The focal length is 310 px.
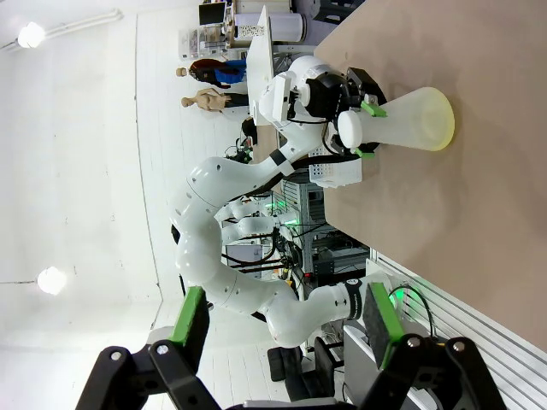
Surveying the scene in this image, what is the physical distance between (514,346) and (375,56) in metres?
0.66

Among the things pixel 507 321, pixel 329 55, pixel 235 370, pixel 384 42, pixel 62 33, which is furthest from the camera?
pixel 62 33

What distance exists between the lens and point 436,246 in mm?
489

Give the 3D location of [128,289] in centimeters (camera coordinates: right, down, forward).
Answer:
(-242.8, 129.9, 455.4)

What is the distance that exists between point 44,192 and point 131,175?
155.1cm

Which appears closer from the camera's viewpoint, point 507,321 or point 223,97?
point 507,321

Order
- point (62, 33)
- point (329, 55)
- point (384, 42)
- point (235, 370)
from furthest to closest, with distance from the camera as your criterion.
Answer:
point (62, 33), point (235, 370), point (329, 55), point (384, 42)

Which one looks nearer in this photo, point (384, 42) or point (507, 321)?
point (507, 321)

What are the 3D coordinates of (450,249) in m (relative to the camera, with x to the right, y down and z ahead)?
(0.286, 0.066, 0.452)

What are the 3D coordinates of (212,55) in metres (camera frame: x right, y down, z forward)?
(-1.025, -2.458, 4.421)

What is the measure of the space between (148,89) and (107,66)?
0.83 metres

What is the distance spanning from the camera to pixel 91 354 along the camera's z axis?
3373 millimetres

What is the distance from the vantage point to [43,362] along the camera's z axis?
2970 mm

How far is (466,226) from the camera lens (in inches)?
16.15

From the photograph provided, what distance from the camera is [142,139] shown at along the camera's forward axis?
4.33 meters

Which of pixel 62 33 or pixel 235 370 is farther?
pixel 62 33

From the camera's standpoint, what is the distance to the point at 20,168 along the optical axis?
3.75 m

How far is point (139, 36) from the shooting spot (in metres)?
4.05

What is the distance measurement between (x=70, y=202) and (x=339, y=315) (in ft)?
15.57

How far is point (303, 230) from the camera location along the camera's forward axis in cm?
192.4

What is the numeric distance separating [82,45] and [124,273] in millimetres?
3823

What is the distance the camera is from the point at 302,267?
1995mm

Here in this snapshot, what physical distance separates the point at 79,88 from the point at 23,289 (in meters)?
3.54
